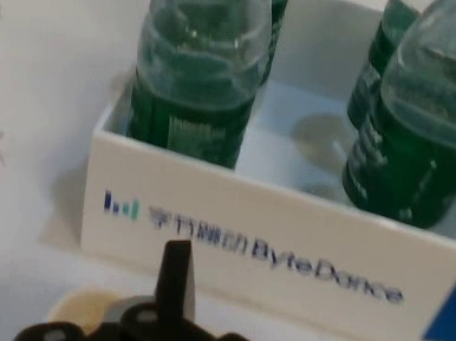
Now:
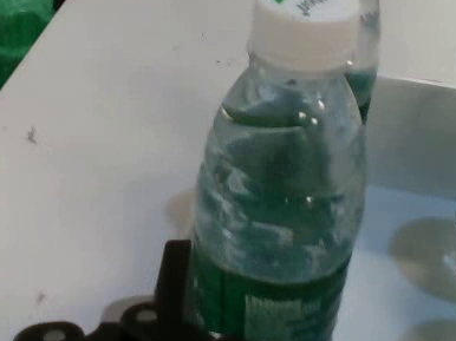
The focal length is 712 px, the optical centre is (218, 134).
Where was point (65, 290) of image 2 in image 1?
[20, 131]
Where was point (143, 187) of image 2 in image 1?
[93, 63]
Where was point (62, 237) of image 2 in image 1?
[20, 92]
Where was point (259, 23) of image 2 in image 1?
out of view
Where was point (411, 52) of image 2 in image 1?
out of view
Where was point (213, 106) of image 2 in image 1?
hidden
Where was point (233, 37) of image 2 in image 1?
out of view
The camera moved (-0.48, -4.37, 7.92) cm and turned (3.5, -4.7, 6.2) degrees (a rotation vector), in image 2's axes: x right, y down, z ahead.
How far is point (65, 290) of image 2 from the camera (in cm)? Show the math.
Same point in image 1: (20, 131)
Lens distortion: small
Without the rotation = (20, 131) rotated by (-3.5, 4.7, -6.2) degrees = (84, 192)
Disparity in y = 192 - 290 = -98 px
Pixels from centre = 192 - 134 = 58 px
Depth = (focal length × move down - pixels from centre × move ahead) / disparity = (712 × (-4.37) - 58 × 7.92) / (-98) = (-3111.44 - 459.36) / (-98) = -3570.8 / (-98) = 36.4 cm
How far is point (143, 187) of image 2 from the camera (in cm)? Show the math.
Same point in image 1: (93, 63)
Lens distortion: small
Without the rotation = (93, 63) rotated by (-3.5, 4.7, -6.2) degrees = (148, 118)
Disparity in y = 118 - 187 = -69 px
Pixels from centre = 118 - 134 = -16 px
Depth = (focal length × move down - pixels from centre × move ahead) / disparity = (712 × (-4.37) - (-16) × 7.92) / (-69) = (-3111.44 - (-126.72)) / (-69) = -2984.72 / (-69) = 43.3 cm
